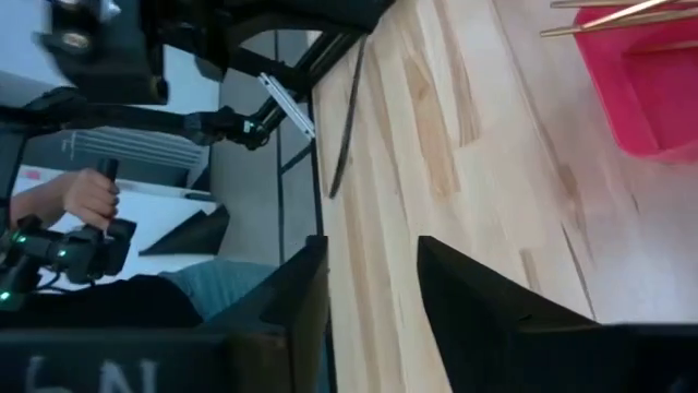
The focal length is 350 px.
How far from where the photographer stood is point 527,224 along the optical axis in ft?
1.099

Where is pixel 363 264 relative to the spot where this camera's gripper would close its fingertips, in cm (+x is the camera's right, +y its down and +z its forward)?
(1.5, 8.4, 40.4)

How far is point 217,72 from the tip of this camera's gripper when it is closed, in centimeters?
18.7

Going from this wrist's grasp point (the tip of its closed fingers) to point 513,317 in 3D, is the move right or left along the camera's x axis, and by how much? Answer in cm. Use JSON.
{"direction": "right", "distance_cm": 1.9}

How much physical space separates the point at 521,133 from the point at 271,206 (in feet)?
8.819

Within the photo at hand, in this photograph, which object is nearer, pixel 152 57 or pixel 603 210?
pixel 152 57

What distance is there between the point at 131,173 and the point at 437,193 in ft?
15.353

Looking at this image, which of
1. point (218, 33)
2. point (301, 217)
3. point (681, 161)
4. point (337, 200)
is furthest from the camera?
point (301, 217)

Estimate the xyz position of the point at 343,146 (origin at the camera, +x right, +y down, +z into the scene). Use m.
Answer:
(-0.005, -0.079, 0.605)

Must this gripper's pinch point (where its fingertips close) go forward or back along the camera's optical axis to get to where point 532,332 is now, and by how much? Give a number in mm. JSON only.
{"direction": "back", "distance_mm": 53}

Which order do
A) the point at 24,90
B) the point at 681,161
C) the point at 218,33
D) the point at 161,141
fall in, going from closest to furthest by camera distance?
the point at 218,33, the point at 681,161, the point at 24,90, the point at 161,141

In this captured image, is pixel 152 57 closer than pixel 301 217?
Yes

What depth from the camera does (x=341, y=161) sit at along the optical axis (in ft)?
1.975

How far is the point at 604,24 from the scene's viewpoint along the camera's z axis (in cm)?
24.6

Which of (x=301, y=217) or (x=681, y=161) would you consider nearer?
(x=681, y=161)

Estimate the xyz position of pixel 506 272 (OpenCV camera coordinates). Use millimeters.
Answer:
(157, 77, 344)

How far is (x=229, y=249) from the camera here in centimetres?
353.4

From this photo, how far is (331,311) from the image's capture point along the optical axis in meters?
0.557

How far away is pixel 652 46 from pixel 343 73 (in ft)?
1.487

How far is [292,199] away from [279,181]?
1.020ft

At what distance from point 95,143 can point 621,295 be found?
192.80 inches

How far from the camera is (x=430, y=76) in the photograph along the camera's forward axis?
1.533 ft

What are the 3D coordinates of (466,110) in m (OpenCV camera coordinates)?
(0.140, -0.096, 0.412)

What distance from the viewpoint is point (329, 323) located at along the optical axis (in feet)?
1.820

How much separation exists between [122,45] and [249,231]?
125.18 inches

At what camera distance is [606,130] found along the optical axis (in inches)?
11.60

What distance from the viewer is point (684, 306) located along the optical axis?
0.241 m
